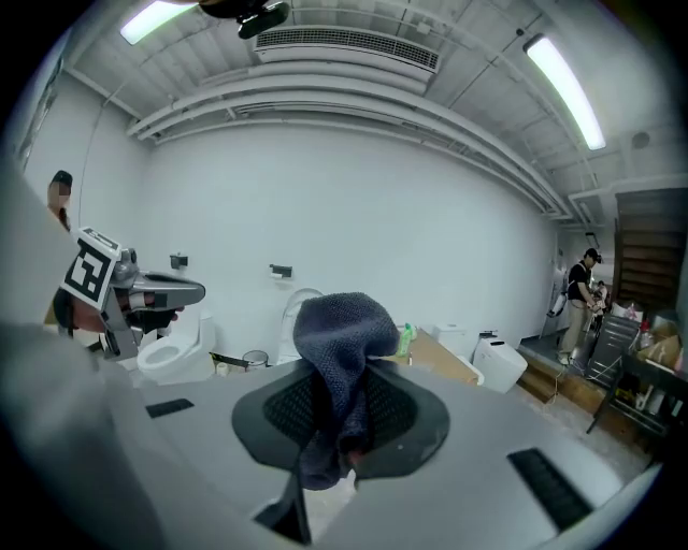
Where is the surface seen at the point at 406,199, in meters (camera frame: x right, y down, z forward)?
(0.546, -0.679, 1.325)

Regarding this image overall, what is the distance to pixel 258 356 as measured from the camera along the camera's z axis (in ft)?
4.373

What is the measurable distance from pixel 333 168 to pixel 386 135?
636 mm

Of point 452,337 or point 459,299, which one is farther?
point 459,299

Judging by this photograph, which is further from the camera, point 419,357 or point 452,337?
point 452,337

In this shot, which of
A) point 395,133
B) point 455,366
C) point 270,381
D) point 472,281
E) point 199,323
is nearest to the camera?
point 270,381

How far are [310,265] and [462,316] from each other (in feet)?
5.447

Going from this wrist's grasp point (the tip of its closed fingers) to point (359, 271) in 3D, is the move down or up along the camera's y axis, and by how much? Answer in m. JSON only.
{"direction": "up", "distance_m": 0.086}

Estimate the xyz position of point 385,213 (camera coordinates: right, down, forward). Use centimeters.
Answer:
(34.0, -53.2, 132.3)

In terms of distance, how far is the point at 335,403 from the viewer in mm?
74

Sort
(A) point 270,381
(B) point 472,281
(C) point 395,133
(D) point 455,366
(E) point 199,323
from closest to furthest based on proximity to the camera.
(A) point 270,381 < (D) point 455,366 < (E) point 199,323 < (C) point 395,133 < (B) point 472,281

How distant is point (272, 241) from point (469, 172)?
2.135 metres

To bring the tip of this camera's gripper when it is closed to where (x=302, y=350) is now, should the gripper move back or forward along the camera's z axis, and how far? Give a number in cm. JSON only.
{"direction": "back", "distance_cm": 2.3}

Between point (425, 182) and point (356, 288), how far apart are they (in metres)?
1.191

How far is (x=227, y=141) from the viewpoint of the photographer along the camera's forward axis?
1.098 m

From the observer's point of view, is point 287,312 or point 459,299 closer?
point 287,312

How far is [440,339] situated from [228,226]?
213.8cm

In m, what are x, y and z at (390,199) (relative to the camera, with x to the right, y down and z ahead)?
(0.392, -0.662, 1.314)

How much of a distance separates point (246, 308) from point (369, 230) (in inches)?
50.33

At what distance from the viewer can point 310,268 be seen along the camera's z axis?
4.335ft

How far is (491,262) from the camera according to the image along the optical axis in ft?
4.867

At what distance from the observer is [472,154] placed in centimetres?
123.1

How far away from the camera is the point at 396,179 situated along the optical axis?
1298 millimetres

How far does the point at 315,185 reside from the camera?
124.6cm

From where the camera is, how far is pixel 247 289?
1294mm

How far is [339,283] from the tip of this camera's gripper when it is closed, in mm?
1251

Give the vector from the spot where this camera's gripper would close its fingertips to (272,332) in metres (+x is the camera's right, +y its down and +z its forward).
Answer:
(-0.656, 0.467, 1.251)
